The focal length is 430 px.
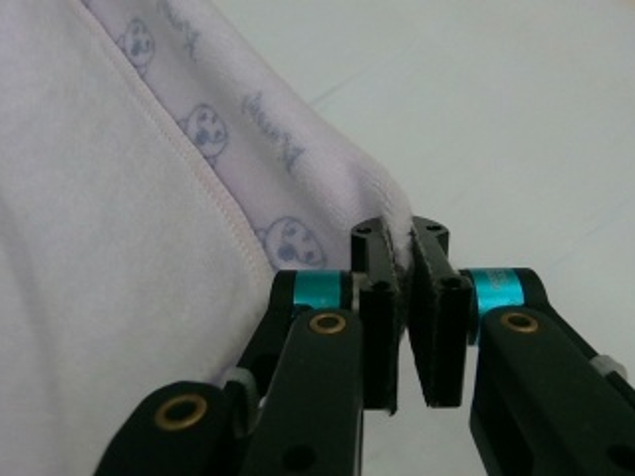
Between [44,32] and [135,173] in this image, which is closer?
[135,173]

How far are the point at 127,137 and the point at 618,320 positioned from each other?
0.719 ft

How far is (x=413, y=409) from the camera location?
0.148 meters

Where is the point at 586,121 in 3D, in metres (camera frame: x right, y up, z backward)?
(0.124, 0.054, -0.189)

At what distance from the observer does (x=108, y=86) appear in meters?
0.220

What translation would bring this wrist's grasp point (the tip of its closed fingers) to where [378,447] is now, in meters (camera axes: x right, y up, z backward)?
(0.003, -0.064, -0.033)

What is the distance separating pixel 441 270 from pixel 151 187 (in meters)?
0.147

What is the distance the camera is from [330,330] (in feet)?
0.228

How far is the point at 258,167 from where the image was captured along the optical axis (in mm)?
177

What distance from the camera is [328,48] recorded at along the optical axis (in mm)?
226

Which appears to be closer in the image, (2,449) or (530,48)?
(2,449)

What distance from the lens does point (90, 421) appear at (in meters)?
0.158

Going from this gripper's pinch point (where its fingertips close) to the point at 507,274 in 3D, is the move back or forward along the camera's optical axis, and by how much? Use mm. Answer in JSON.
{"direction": "back", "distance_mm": 29}

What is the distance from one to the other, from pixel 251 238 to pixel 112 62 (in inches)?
5.20

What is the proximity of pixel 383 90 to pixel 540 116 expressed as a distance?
75mm

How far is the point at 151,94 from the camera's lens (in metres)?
0.209

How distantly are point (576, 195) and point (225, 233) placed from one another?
0.147 metres

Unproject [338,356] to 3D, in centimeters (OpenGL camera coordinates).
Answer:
(0.3, -1.7, -6.3)

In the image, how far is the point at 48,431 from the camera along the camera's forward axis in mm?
160

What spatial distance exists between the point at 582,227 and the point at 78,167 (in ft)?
0.724

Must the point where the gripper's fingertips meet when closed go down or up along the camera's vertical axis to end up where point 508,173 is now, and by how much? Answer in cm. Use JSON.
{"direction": "up", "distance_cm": 3.5}

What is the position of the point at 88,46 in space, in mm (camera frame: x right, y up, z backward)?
(-120, 101, -235)

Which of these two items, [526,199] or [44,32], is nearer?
[526,199]

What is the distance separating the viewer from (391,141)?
19.7 centimetres

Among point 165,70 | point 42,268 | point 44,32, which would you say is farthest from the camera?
point 44,32

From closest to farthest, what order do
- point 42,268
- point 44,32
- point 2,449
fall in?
point 2,449 < point 42,268 < point 44,32

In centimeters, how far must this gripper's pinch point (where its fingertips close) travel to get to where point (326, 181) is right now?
5.4
